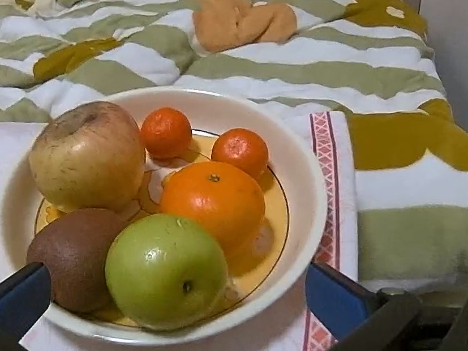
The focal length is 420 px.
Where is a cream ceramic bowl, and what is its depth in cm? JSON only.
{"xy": [299, 242], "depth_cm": 22.0}
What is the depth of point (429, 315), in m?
0.079
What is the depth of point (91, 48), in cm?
77.5
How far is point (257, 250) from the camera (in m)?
0.240
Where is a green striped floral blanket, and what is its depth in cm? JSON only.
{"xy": [32, 45], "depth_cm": 83.9}
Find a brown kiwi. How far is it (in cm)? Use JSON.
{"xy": [73, 247], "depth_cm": 20.4}
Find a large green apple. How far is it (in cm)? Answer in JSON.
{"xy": [167, 272], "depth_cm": 16.9}
